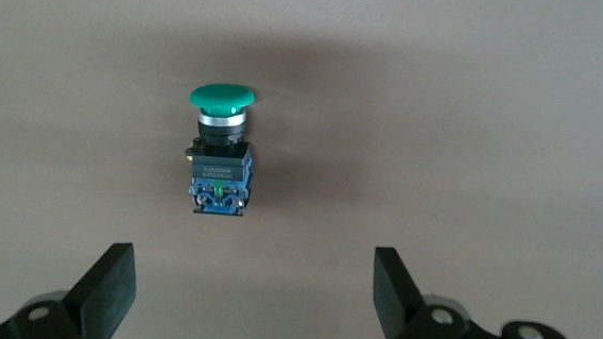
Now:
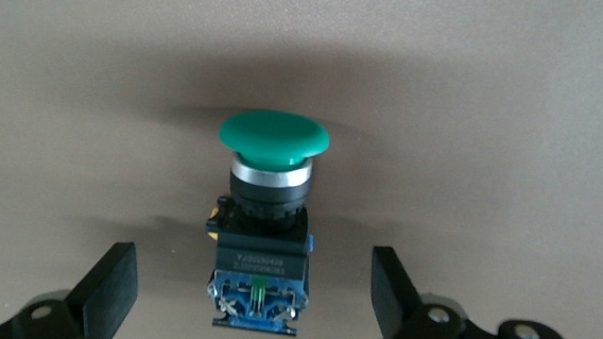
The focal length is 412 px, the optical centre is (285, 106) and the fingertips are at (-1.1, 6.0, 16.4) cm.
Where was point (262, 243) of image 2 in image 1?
[217, 160]
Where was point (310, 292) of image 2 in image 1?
[253, 191]
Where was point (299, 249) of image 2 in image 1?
[239, 162]
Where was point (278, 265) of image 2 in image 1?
[228, 172]
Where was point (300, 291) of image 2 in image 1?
[243, 188]
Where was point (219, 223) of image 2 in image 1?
[193, 151]
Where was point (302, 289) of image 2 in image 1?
[244, 187]
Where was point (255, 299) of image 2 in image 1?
[217, 195]
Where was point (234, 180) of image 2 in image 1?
[200, 125]
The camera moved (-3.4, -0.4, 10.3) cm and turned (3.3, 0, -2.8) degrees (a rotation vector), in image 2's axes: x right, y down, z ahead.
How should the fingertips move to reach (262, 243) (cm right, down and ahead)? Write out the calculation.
Match in image 1: (217, 160)
Lens distortion: small
With the camera's turn undone = (217, 160) rotated by (-3.3, 0, 2.8) degrees = (213, 181)
Disparity in y = 181 - 243 = -62 px
Pixels from centre = 181 - 106 = 75 px
Depth = (focal length × move down - pixels from centre × move ahead) / disparity = (412 × (-0.4) - 75 × 10.3) / (-62) = (-164.8 - 772.5) / (-62) = -937.3 / (-62) = 15.1 cm
Right of the camera = (x - centre x) × depth / focal length = (262 - 285) × 15.1 / 412 = -0.8 cm
Down from the camera = (y - centre y) × depth / focal length = (243 - 106) × 15.1 / 412 = 5.0 cm
From the fingertips = (right, down, depth) - fingertips = (-0.8, 5.0, 15.1) - (-1.1, 6.0, 16.4) = (0.3, -1.0, -1.3) cm
Between the fingers? maybe
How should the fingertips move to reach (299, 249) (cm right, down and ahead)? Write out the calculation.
Match in image 1: (239, 162)
Lens distortion: small
With the camera's turn undone = (239, 162) rotated by (-3.3, 0, 2.8) degrees = (235, 184)
Disparity in y = 184 - 249 = -65 px
Pixels from centre = 184 - 106 = 78 px
Depth = (focal length × move down - pixels from centre × move ahead) / disparity = (412 × (-0.4) - 78 × 10.3) / (-65) = (-164.8 - 803.4) / (-65) = -968.2 / (-65) = 14.9 cm
Right of the camera = (x - centre x) × depth / focal length = (299 - 285) × 14.9 / 412 = 0.5 cm
Down from the camera = (y - centre y) × depth / focal length = (249 - 106) × 14.9 / 412 = 5.2 cm
From the fingertips = (right, down, depth) - fingertips = (0.5, 5.2, 14.9) - (-1.1, 6.0, 16.4) = (1.6, -0.8, -1.5) cm
Between the fingers? yes
